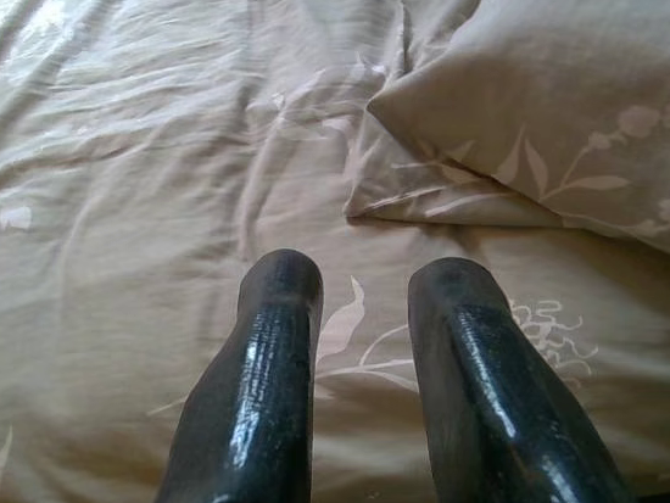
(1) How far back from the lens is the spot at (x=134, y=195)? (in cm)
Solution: 34.1 centimeters.
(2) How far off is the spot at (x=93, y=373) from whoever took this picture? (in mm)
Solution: 281 millimeters.
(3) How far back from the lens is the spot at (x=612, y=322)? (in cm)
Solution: 24.8 centimeters.
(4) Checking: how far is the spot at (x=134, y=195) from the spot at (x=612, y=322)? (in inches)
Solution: 11.9 inches.
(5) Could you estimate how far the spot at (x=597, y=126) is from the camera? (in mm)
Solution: 233 millimeters.
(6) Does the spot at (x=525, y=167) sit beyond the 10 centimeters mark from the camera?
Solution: Yep.
